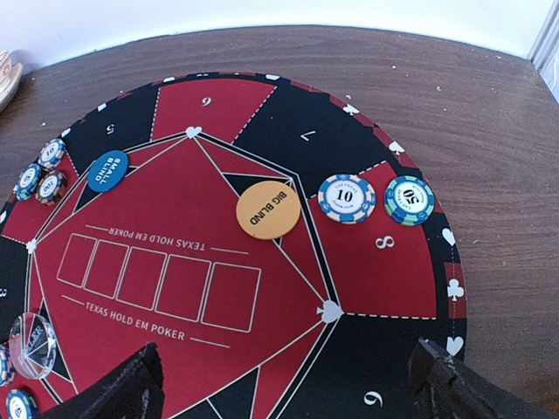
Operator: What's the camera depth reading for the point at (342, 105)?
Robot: 10.8 inches.
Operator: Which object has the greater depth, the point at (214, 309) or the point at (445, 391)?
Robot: The point at (214, 309) is deeper.
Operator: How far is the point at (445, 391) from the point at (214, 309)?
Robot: 6.2 inches or so.
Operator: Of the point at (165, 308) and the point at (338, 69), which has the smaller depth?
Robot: That would be the point at (165, 308).
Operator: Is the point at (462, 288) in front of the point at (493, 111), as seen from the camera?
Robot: yes
